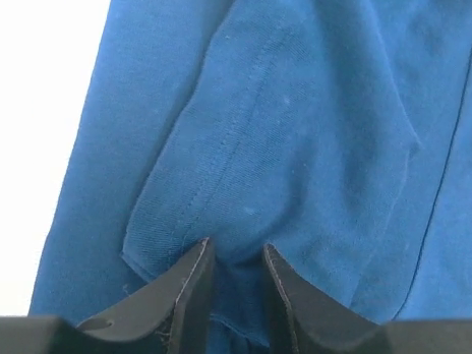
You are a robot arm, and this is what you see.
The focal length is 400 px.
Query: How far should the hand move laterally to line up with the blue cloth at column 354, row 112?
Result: right: 5cm
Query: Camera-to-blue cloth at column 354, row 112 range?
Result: approximately 17cm
